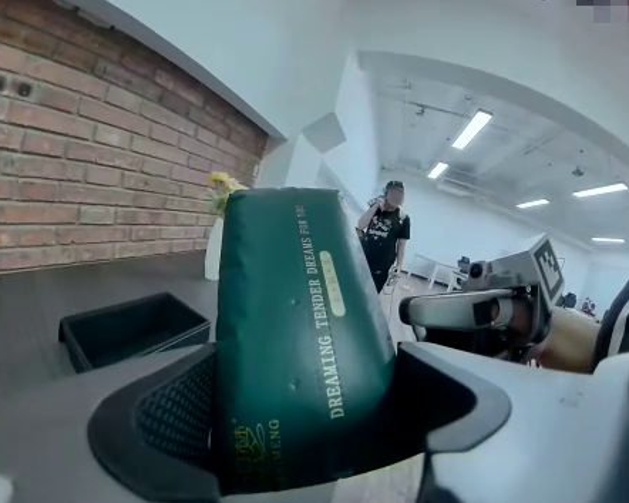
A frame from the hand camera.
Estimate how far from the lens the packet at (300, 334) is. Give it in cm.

about 9.7 cm

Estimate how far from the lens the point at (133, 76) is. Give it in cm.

about 38.3 cm

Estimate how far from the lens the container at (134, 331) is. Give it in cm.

about 29.2 cm

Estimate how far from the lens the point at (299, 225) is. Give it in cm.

about 12.3 cm

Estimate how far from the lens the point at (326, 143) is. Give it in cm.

about 126.5 cm

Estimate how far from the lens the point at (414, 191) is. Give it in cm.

about 505.9 cm

